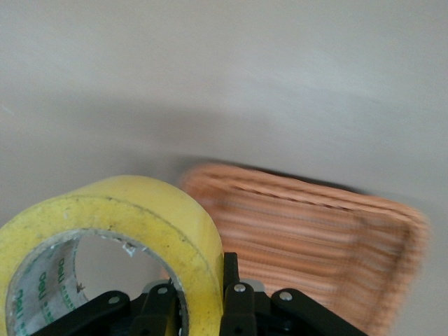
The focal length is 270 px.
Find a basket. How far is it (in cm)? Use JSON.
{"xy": [315, 232], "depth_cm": 31.8}
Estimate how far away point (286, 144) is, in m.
0.297
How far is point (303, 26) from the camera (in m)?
0.268
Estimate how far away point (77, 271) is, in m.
0.345
